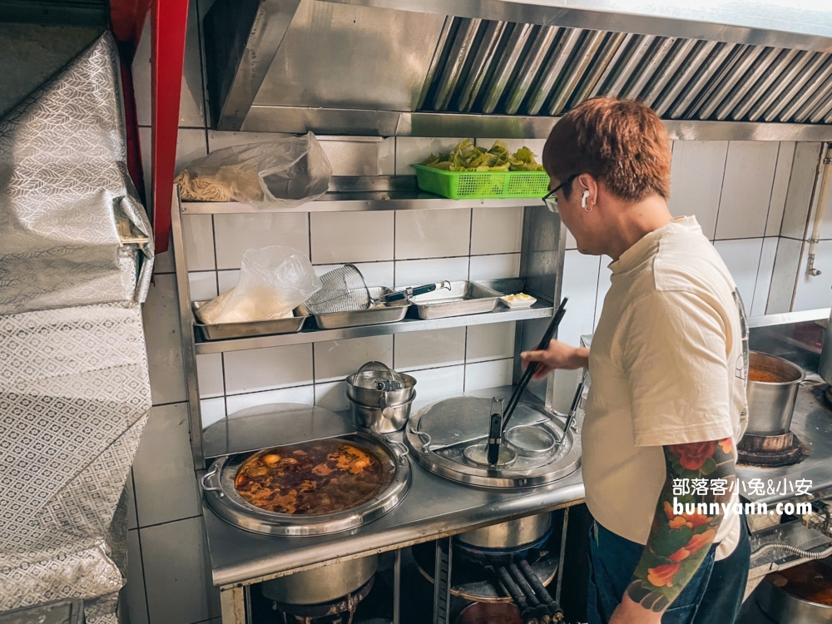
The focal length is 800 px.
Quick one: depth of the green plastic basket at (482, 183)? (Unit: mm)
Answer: Approximately 1958 millimeters
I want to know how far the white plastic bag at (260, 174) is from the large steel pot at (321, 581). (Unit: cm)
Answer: Approximately 92.6 centimeters
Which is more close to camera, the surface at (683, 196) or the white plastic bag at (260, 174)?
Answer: The white plastic bag at (260, 174)
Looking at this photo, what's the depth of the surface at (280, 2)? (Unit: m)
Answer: Approximately 1.480 meters
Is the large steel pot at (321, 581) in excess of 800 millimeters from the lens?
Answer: Yes
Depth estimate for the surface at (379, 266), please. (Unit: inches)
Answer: Approximately 86.4 inches
